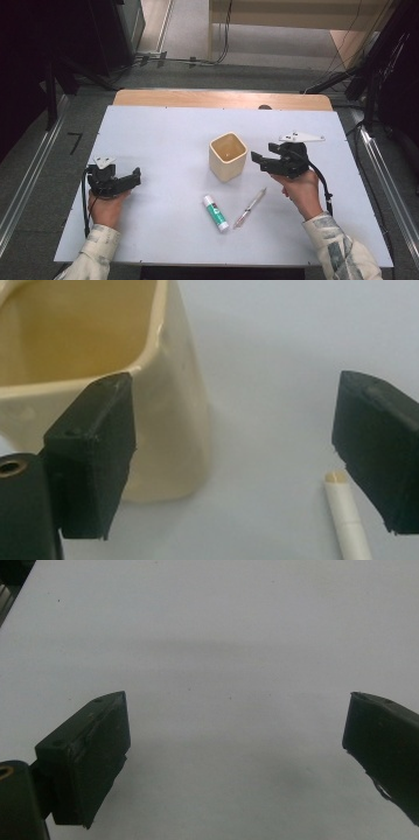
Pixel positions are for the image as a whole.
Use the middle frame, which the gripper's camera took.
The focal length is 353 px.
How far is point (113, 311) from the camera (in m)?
0.181
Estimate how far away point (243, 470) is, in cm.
20.5
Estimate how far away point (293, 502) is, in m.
0.190
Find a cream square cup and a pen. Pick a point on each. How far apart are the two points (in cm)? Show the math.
Cream square cup: at (80, 358), depth: about 19.7 cm
Pen: at (351, 528), depth: about 17.4 cm
Difference in the image plane: about 16.8 cm
Depth difference = 19.7 - 17.4 = 2.3 cm
Distance = sqrt(difference in the image plane^2 + depth difference^2) = sqrt(16.8^2 + 2.3^2) = 17.0 cm
